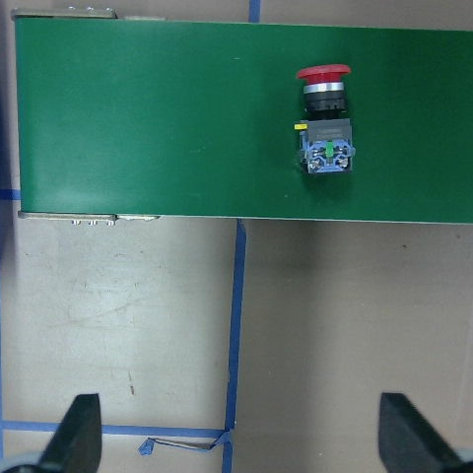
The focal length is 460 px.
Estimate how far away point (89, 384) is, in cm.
46.7
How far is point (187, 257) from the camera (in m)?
0.449
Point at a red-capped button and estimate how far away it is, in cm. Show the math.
Pixel: (318, 74)
Endpoints: (297, 76), (350, 71)
Apparent size = √((350 − 297)² + (76 − 71)²) = 53 px
Actual size ≈ 3.9 cm
Distance = focal length × actual size / apparent size = 460 × 3.9 / 53 = 33.8 cm
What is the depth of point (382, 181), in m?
0.371
